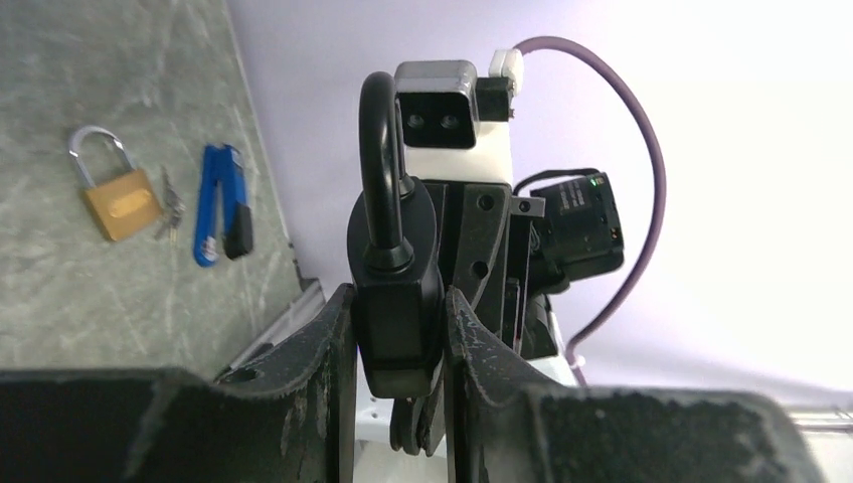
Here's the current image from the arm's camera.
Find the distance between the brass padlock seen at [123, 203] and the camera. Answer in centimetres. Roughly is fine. ~40 cm
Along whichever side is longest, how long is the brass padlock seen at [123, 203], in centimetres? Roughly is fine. ~10 cm
